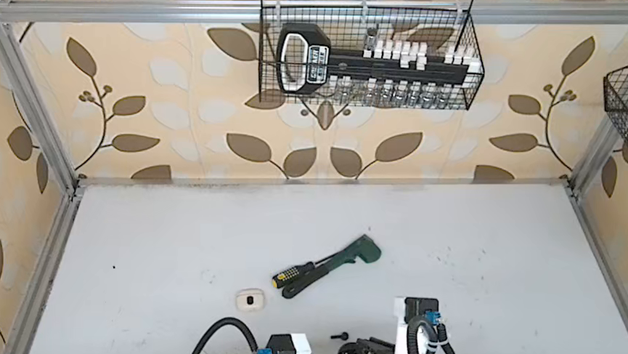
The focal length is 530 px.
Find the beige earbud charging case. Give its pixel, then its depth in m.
(246, 300), 1.003 m
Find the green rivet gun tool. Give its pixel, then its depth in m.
(292, 280), 1.038 m
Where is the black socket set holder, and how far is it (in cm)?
(307, 61), 84.9 cm
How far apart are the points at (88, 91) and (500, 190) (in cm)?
92.3
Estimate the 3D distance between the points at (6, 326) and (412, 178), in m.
0.910
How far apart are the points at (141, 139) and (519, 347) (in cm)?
88.0
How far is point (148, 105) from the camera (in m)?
1.100
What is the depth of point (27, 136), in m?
1.114
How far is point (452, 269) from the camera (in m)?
1.079
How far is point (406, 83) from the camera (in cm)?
87.8
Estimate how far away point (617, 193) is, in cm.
115.0
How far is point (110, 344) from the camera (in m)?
0.972
